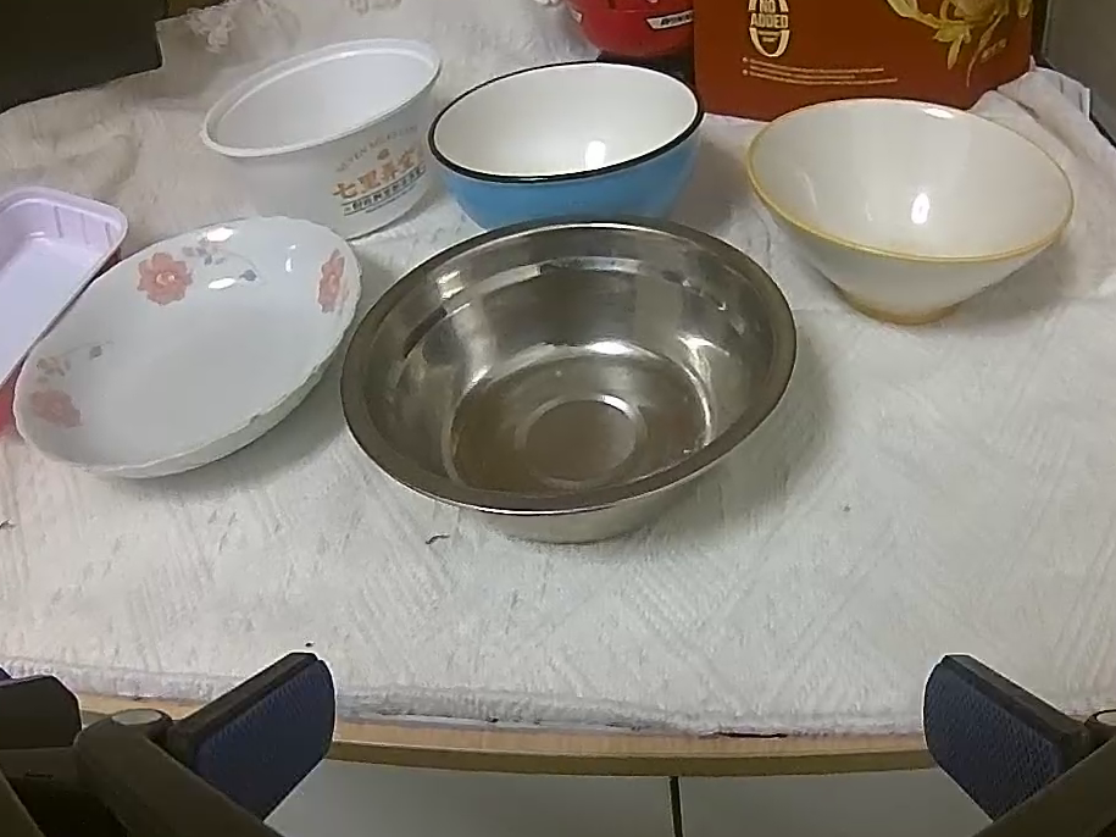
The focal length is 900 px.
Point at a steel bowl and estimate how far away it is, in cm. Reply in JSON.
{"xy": [568, 381], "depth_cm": 39.5}
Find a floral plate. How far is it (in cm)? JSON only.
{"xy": [190, 344], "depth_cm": 43.5}
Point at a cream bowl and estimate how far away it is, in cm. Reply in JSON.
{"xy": [910, 210], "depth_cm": 44.0}
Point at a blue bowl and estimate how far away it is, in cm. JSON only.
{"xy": [562, 143], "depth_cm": 49.5}
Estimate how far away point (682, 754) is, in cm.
28.1
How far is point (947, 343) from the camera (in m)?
0.405
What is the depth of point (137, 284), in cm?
44.3
